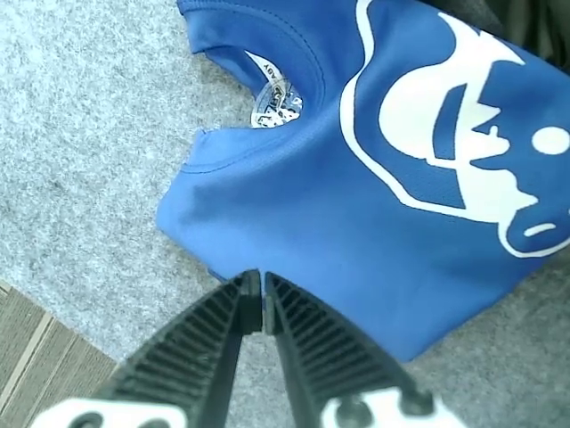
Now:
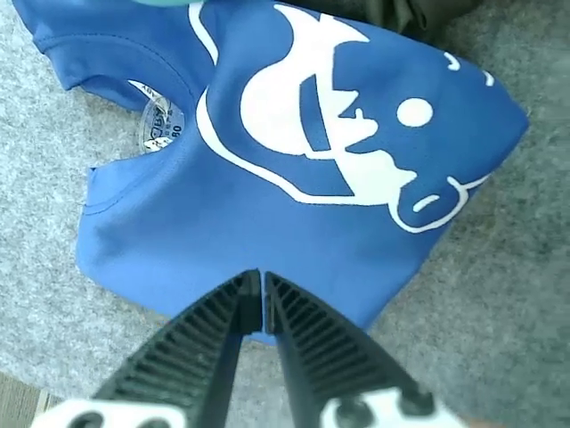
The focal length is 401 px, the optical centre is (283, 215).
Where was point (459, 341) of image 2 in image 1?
[511, 380]
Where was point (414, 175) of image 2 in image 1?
[535, 200]
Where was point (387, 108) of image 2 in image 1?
[524, 131]
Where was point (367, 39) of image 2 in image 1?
[523, 62]
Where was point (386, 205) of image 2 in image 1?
[495, 224]
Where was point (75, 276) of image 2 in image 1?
[144, 233]
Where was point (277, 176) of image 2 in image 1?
[389, 174]
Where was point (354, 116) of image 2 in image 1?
[487, 132]
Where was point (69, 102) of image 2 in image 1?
[184, 66]
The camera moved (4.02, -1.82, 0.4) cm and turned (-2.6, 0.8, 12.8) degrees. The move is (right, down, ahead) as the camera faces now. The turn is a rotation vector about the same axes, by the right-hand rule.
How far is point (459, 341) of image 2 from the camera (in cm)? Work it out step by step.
In image 1: (511, 380)
Lens distortion: small
Without the rotation = (511, 380) rotated by (2.6, -0.8, -12.8) degrees = (529, 306)
Shift in x = 529 - 459 = 70 px
Pixels from centre = 529 - 283 = 246 px
Depth = (focal length * move right - pixels from centre * move ahead) / shift = (401 * 4.02 - 246 * 0.4) / 70 = (1612.02 - 98.4) / 70 = 1513.62 / 70 = 21.6 cm
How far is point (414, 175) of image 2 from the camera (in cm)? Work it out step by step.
In image 1: (535, 200)
Lens distortion: small
Without the rotation = (535, 200) rotated by (2.6, -0.8, -12.8) degrees = (517, 127)
Shift in x = 517 - 414 = 103 px
Pixels from centre = 517 - 283 = 234 px
Depth = (focal length * move right - pixels from centre * move ahead) / shift = (401 * 4.02 - 234 * 0.4) / 103 = (1612.02 - 93.6) / 103 = 1518.42 / 103 = 14.7 cm
